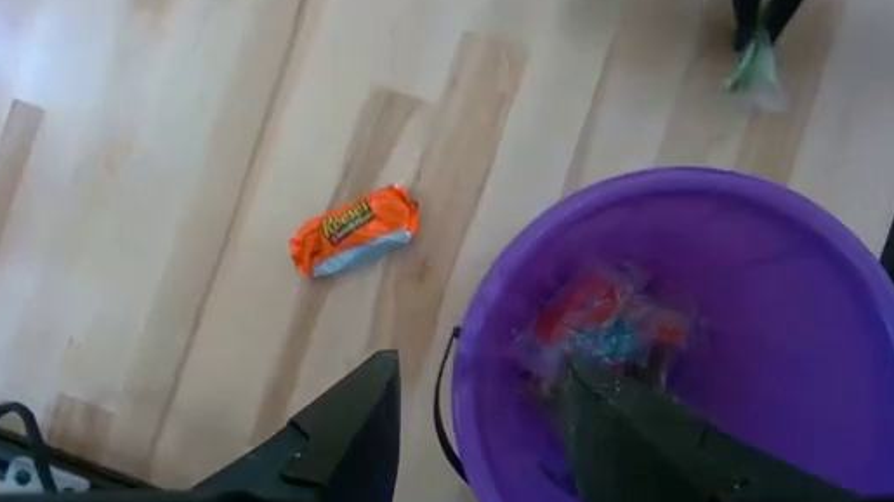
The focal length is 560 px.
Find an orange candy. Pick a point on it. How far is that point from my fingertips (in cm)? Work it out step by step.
Where the fingertips would meet: pixel (482, 376), depth ≈ 11.0 cm
Orange candy: pixel (353, 235), depth ≈ 32.9 cm
Ahead = object depth - fingertip depth = 32.9 - 11.0 = 21.9 cm
Right of the fingertips ≈ -5.5 cm
Down from the fingertips ≈ -4.4 cm
Distance = sqrt(ahead^2 + right^2 + down^2) = sqrt(21.9^2 + (-5.5)^2 + (-4.4)^2) = 23.0 cm
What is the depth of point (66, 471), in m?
0.338
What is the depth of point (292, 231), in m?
0.347
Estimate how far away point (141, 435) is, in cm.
35.3
